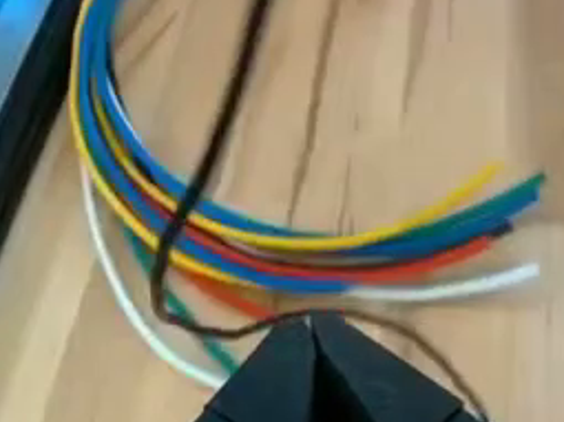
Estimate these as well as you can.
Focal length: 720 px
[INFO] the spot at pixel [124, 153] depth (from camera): 13.6 in
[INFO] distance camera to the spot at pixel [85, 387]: 11.3 in
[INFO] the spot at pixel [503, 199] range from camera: 10.8 in
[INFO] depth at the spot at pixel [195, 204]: 12.4 in
